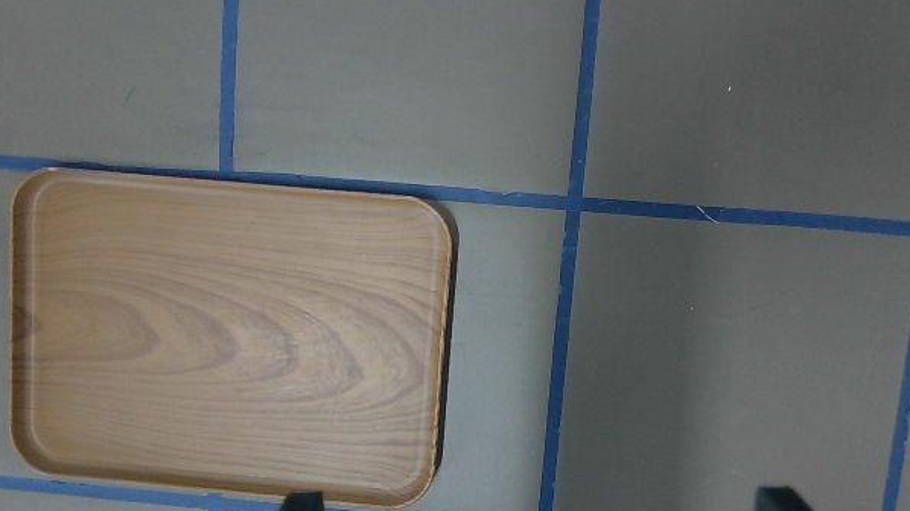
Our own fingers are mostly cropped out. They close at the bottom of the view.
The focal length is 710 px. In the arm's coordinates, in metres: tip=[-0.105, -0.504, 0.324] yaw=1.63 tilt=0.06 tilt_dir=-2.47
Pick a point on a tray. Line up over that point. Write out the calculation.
Tray: pixel (221, 335)
Spot straight below the gripper: (518, 305)
Gap right in the image ≈ -0.212 m
Gap up in the image ≈ -0.018 m
Image right, in the arm's axes = (cos(yaw), sin(yaw)) = (cos(1.63), sin(1.63)) = (-0.059, 0.998)
Image up, in the arm's axes = (-sin(yaw), cos(yaw)) = (-0.998, -0.059)
Move = gap right × image right + gap up × image up = -0.212 × (-0.059, 0.998) + (-0.018) × (-0.998, -0.059) = (0.030, -0.211) m
New position = tip + move = (-0.105, -0.504) + (0.030, -0.211) = (-0.075, -0.715) m
Distance to move = √(0.030² + (-0.211)²) = 0.213 m
Lined up to begin with (within 0.02 m)? 0.213 ≥ 0.02, so no
